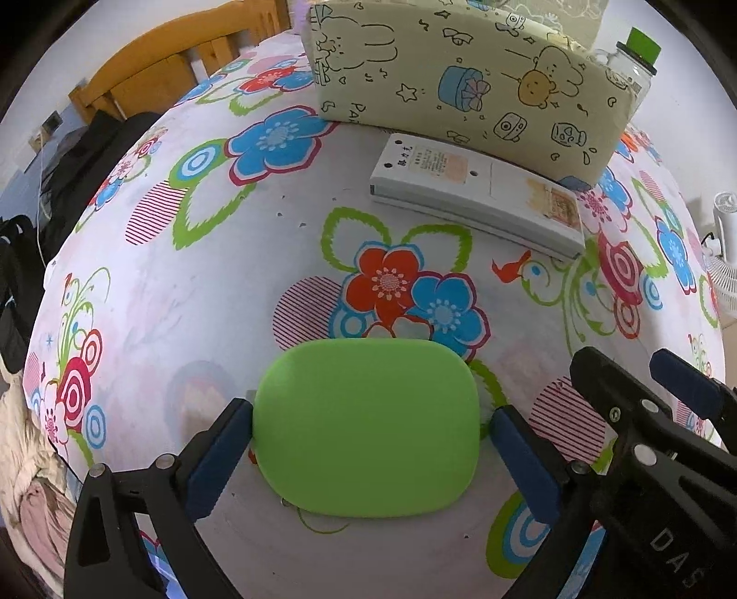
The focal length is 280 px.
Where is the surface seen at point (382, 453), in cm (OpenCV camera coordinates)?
(0.4, 4.9, 9.8)

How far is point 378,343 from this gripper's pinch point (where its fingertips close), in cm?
3.3

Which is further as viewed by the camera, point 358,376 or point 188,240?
point 188,240

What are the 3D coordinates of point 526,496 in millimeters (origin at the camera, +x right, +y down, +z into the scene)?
(48, 54, 66)

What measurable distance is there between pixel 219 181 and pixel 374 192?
0.355ft

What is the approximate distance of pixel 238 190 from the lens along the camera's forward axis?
0.149 m

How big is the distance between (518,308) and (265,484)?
0.466ft

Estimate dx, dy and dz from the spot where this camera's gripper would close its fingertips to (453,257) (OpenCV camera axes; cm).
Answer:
(4.1, -6.7, 0.3)

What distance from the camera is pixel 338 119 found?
165 mm

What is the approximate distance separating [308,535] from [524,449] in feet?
0.307

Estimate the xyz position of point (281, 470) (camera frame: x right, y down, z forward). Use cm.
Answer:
(-3.5, 5.8, 9.6)

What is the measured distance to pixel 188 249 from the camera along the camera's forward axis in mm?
137

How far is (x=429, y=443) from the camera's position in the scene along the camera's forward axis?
0.099 meters

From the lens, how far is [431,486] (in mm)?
94

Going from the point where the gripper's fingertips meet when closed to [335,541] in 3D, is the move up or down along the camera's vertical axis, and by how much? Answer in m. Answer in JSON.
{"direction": "down", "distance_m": 0.059}

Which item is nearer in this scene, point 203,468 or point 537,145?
point 203,468

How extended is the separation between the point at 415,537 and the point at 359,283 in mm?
118

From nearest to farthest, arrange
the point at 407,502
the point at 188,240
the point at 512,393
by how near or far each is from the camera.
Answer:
1. the point at 407,502
2. the point at 512,393
3. the point at 188,240

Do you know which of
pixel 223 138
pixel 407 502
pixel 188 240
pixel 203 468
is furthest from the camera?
pixel 223 138

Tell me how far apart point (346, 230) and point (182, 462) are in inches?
4.87

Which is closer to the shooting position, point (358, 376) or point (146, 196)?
point (358, 376)

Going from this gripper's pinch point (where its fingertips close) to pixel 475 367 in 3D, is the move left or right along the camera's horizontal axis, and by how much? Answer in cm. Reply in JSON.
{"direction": "right", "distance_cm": 4.5}

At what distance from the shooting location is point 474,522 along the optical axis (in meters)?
0.095

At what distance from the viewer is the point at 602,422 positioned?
10.6 cm

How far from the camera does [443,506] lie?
0.093 m

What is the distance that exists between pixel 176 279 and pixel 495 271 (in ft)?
0.566

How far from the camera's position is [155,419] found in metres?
0.108
